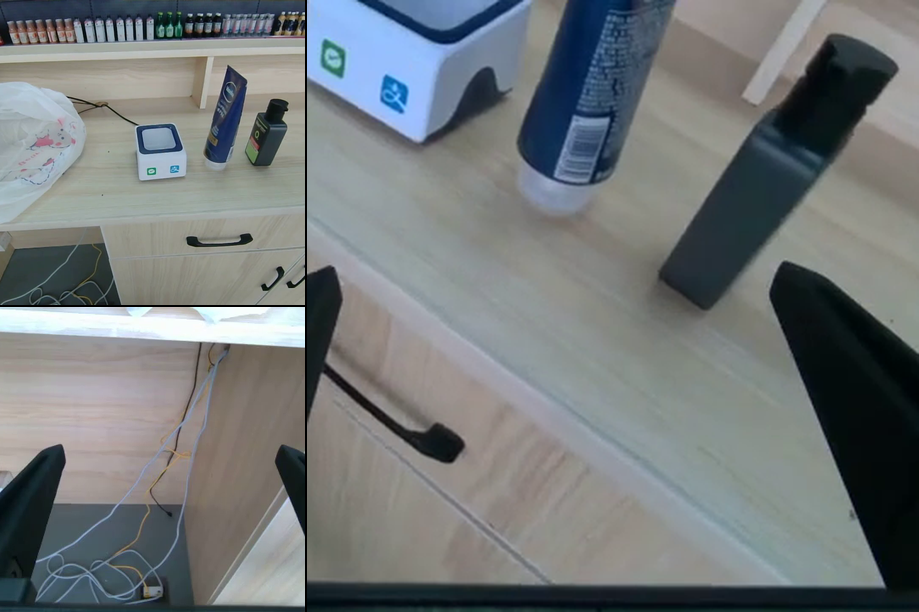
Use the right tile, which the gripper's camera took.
Q1. Measure the spot at pixel (769, 570) to the tube at (593, 94), straight line. Round it. Spell it out.
A1. Twenty-two centimetres

Q2. Estimate the camera's range to the tube at (593, 94). Round it. Spell it out.
A2. Twenty-six centimetres

Q3. How far off is the spot at pixel (426, 439) from whoever took this picture? Round it. Spell it out.
A3. Twenty-nine centimetres

Q4. How far off is the spot at pixel (653, 220) from the spot at pixel (561, 493)? Round it. Spell it out.
A4. Seventeen centimetres

Q5. Please tell me the depth of the spot at pixel (531, 285) as seen from the camera. Round it. Spell it out.
A5. Twenty-nine centimetres

